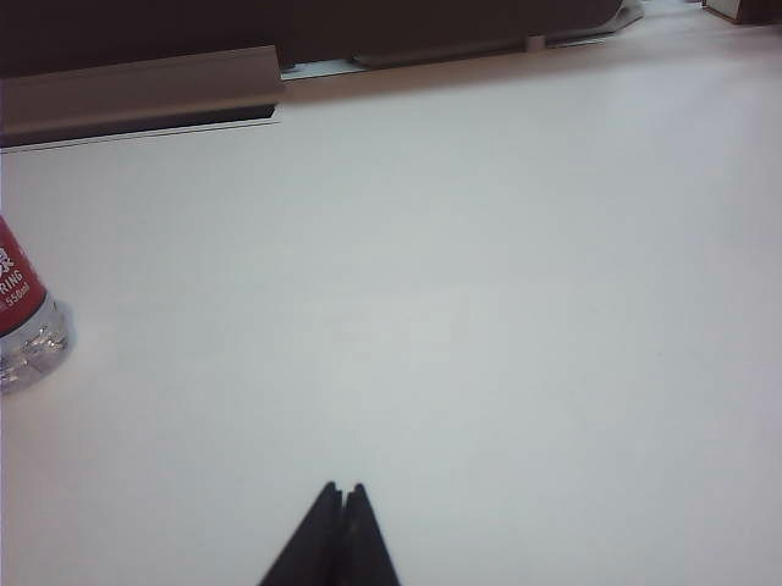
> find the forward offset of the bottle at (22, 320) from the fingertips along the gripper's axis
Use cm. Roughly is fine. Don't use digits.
nineteen centimetres
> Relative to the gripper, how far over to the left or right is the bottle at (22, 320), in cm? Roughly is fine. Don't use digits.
left by twenty centimetres
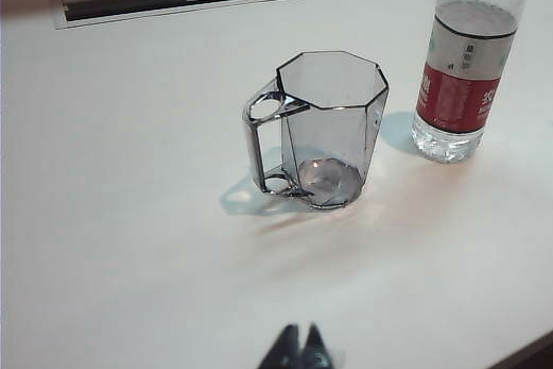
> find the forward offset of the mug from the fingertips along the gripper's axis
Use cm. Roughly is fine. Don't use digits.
twenty-three centimetres
